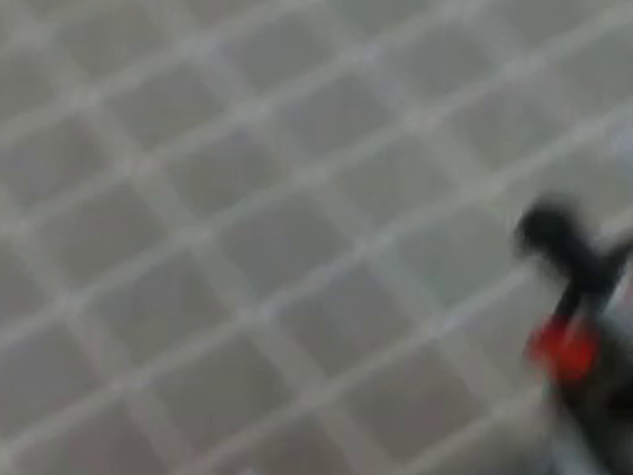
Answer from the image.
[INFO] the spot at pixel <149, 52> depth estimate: 22.0 in
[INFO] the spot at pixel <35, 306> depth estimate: 19.7 in
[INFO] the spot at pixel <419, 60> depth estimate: 21.6 in
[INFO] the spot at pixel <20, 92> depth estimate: 21.7 in
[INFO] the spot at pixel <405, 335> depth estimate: 19.0 in
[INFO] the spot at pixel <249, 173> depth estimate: 20.6 in
